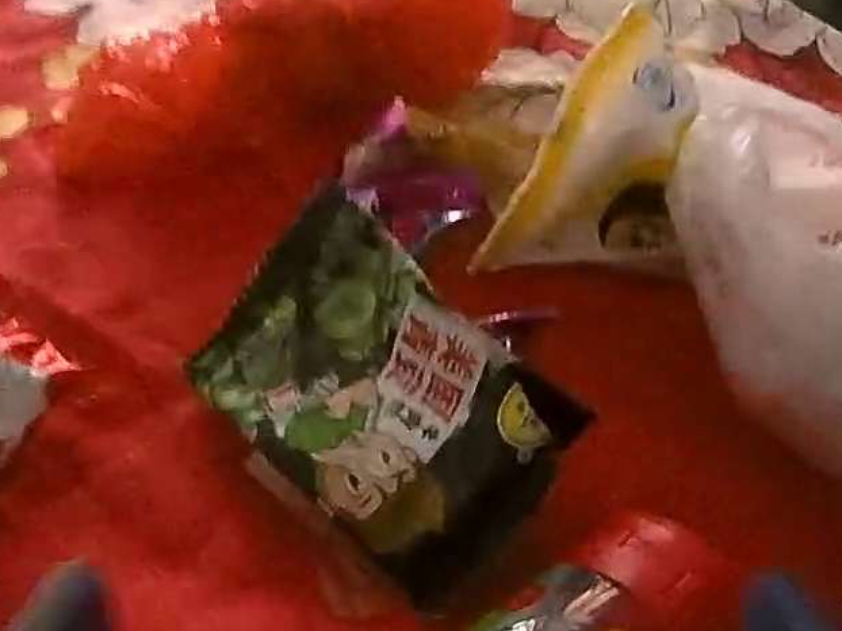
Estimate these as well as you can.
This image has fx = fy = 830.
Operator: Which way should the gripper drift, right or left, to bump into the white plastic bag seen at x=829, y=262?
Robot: right
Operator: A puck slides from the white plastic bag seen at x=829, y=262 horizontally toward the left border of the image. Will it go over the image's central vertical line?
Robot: yes
